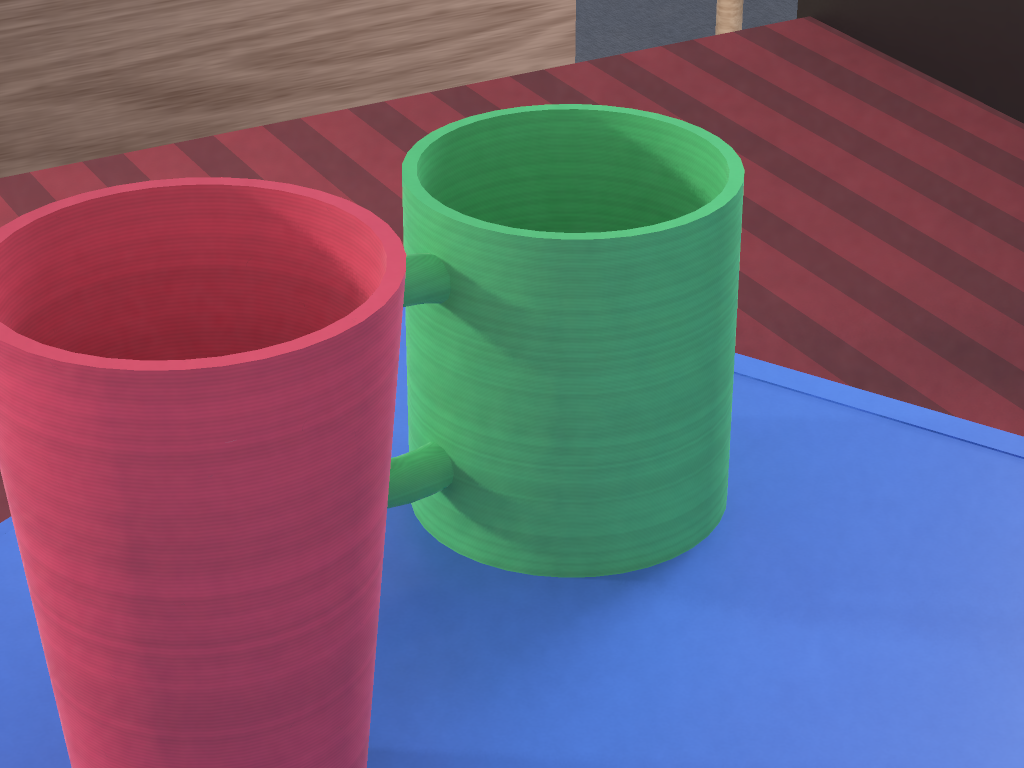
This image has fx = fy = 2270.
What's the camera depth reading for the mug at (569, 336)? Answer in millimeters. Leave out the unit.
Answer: 440
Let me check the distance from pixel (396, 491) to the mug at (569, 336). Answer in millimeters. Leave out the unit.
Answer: 50
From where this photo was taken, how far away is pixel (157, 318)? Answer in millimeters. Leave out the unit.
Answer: 381
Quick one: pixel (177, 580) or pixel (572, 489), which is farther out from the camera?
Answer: pixel (572, 489)
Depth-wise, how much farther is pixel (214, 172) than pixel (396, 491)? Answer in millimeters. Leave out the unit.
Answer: 598
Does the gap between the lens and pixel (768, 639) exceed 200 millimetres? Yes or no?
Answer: Yes
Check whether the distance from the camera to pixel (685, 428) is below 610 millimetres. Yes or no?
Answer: Yes
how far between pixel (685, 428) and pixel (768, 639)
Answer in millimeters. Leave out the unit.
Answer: 46
